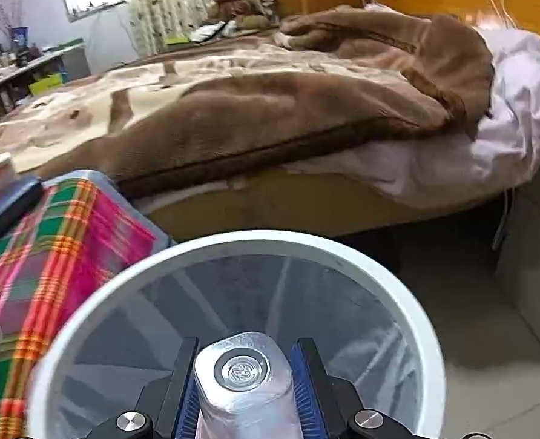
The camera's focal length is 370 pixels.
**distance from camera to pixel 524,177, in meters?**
0.520

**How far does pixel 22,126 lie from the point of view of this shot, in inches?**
44.8

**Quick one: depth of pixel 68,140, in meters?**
0.847

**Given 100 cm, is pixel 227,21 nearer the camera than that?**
No.

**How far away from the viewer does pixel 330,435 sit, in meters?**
0.069

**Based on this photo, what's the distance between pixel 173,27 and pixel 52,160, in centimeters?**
210.8

